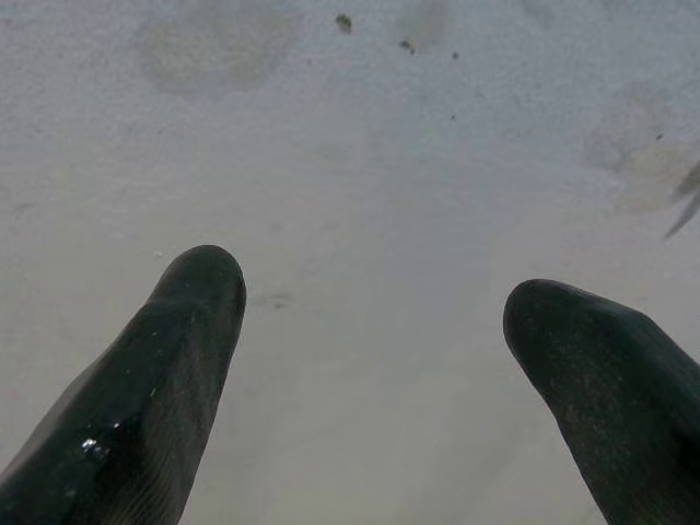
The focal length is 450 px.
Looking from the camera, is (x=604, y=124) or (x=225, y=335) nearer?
(x=225, y=335)

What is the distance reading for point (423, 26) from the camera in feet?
0.777

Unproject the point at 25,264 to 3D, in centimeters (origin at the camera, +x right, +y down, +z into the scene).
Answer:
(-21.0, 0.4, 28.3)

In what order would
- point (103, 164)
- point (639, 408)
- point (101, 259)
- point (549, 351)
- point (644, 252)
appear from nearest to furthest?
point (639, 408), point (549, 351), point (103, 164), point (101, 259), point (644, 252)

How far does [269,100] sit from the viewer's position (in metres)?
0.247

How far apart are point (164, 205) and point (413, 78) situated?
167 mm

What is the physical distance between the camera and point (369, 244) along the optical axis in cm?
31.4

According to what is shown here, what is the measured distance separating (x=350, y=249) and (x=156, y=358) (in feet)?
0.831

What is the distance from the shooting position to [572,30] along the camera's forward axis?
0.807 feet

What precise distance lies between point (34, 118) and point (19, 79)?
0.020 meters

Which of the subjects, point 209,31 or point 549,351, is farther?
point 209,31

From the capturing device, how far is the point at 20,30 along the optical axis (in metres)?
0.213

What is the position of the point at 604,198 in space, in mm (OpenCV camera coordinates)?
(179, -42, 315)

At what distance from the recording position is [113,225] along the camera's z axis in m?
0.276

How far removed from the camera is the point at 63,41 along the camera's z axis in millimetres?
218

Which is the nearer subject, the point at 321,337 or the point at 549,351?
the point at 549,351

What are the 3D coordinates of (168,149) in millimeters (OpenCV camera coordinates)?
(-106, -63, 254)

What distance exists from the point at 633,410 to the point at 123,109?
0.858 feet

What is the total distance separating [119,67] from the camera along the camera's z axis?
0.746 ft

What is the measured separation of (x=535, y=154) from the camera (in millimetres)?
288

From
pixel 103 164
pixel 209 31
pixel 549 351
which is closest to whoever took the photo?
pixel 549 351

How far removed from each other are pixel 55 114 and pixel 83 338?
16.5 cm

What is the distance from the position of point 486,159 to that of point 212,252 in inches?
9.03
